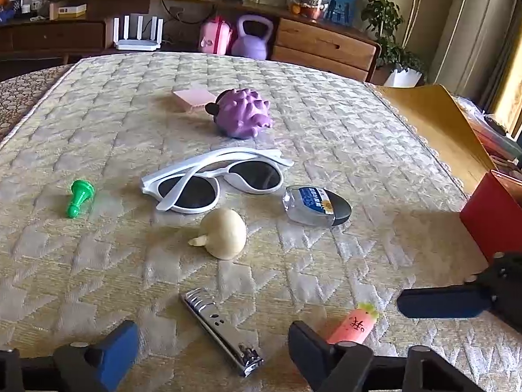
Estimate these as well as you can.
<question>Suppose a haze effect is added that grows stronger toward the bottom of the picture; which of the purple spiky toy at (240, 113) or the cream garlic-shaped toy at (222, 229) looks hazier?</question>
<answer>The cream garlic-shaped toy</answer>
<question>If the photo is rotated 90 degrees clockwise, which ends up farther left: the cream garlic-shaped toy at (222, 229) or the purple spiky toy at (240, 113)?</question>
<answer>The cream garlic-shaped toy</answer>
